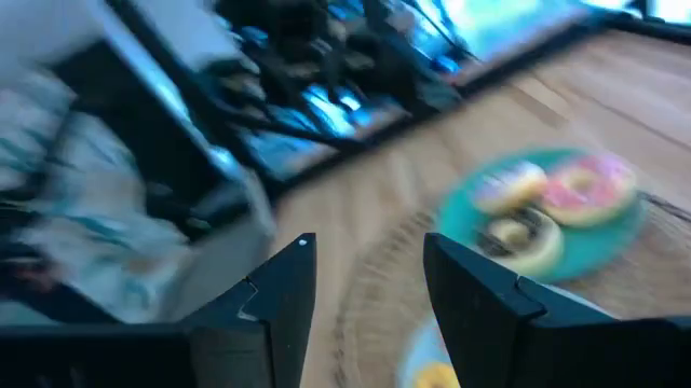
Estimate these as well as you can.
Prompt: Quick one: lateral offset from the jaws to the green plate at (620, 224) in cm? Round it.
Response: right 25 centimeters

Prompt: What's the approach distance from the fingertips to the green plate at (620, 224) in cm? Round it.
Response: 20 centimeters

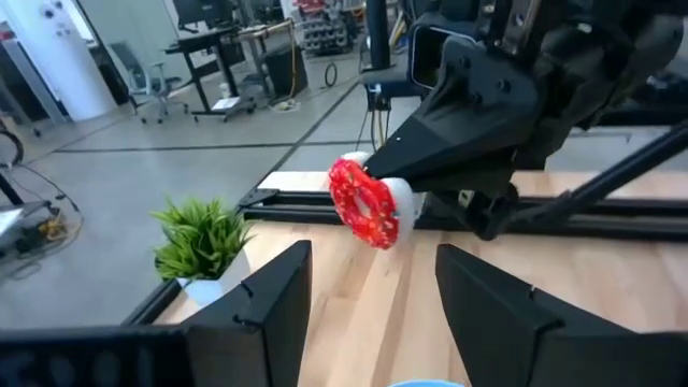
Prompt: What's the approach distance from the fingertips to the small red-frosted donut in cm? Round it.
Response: 5 centimeters

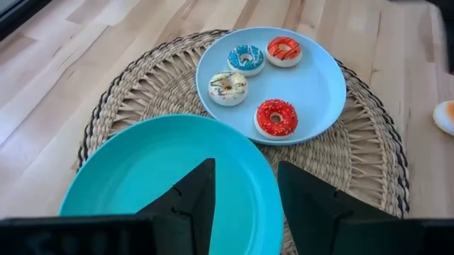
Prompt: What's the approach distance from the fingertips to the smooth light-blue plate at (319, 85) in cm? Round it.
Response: 21 centimeters

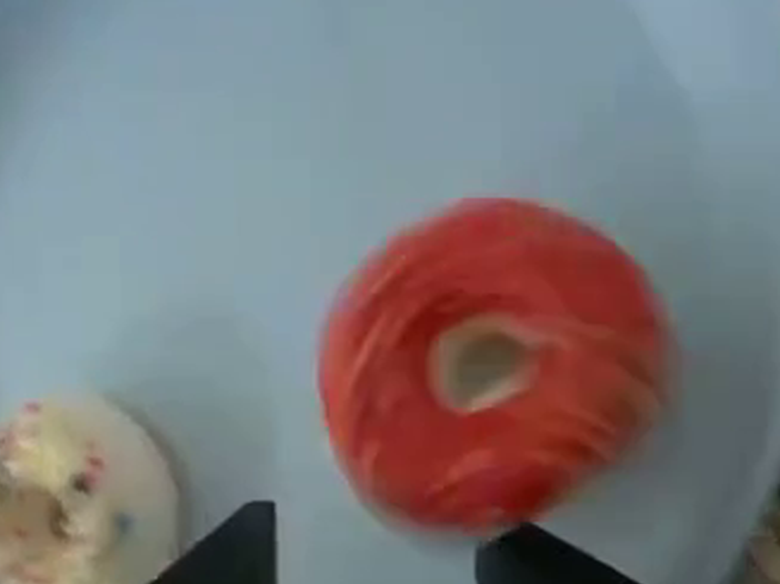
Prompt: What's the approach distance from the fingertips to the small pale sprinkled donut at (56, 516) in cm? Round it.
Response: 3 centimeters

